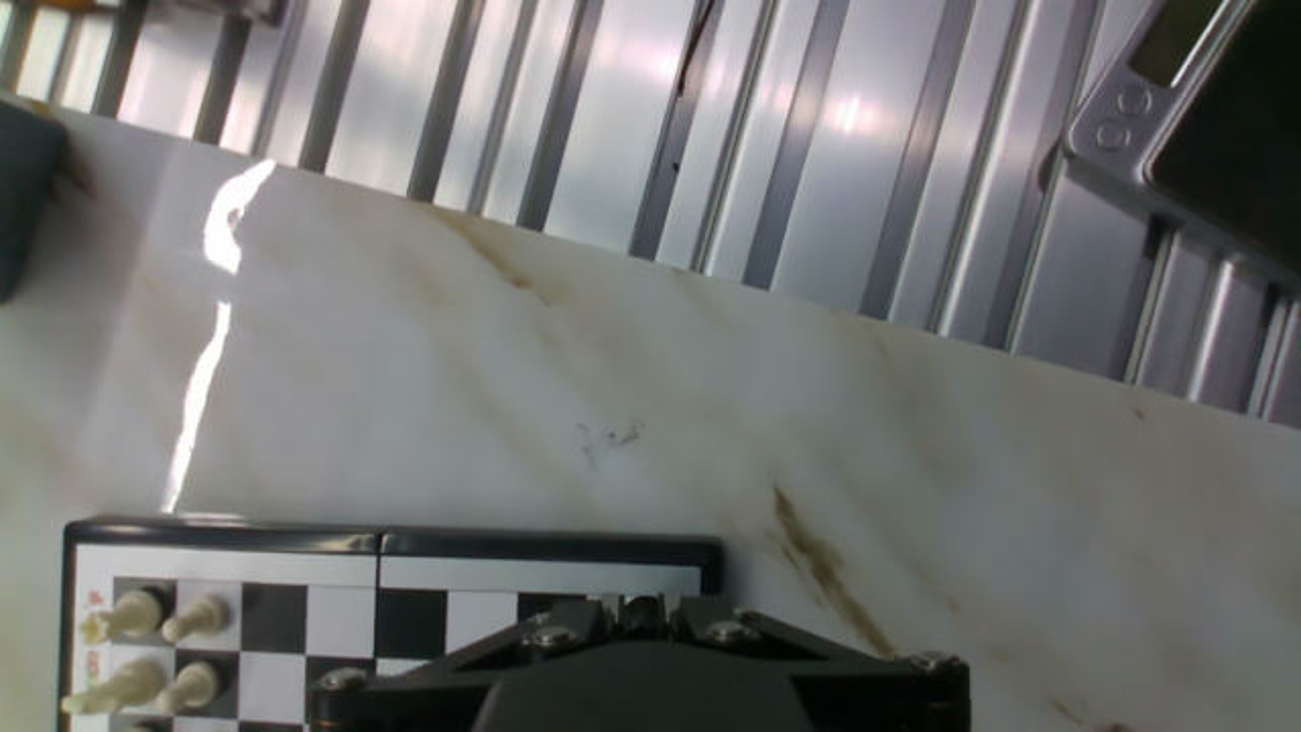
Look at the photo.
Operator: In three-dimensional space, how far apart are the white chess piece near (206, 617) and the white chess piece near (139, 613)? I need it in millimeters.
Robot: 23 millimetres
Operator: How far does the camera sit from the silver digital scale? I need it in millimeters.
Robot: 277 millimetres
